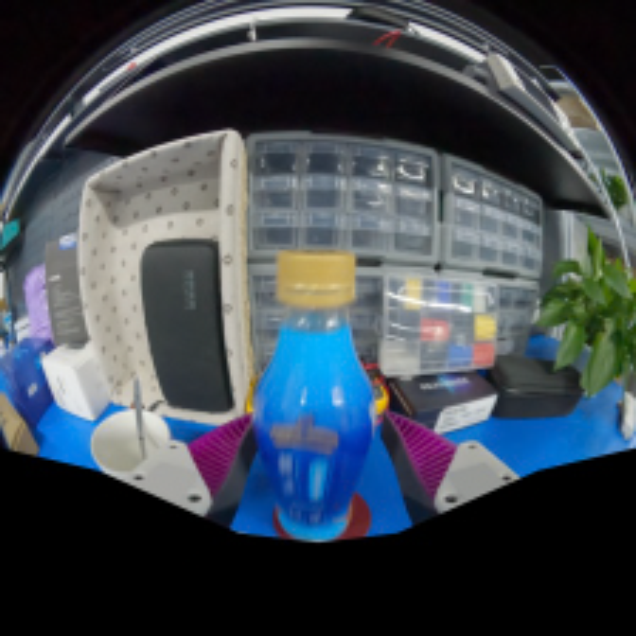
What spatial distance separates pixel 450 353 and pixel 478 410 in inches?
3.65

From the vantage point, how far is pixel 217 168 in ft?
0.846

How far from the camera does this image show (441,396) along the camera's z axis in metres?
0.274

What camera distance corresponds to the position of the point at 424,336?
1.017ft

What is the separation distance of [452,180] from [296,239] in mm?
258

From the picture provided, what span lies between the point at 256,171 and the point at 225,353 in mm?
239

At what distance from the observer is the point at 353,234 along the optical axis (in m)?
0.325

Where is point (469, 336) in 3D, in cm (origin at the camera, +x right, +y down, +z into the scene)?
(21.6, 2.9, 30.9)

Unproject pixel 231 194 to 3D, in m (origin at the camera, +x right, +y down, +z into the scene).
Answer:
(-0.085, -0.118, 0.209)

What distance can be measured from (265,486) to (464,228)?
17.03 inches

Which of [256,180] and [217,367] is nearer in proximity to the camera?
[217,367]

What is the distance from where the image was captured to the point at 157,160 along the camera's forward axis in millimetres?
198

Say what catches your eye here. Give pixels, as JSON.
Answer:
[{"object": "plant", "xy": [600, 308]}, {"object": "clear drawer cabinets", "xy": [384, 214]}]

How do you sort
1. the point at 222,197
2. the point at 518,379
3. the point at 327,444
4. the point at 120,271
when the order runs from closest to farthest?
1. the point at 327,444
2. the point at 222,197
3. the point at 518,379
4. the point at 120,271

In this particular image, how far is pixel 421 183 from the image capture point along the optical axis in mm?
300

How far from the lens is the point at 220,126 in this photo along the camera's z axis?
1.024ft

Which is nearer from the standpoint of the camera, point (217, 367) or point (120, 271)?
point (217, 367)

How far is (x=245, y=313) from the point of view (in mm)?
295
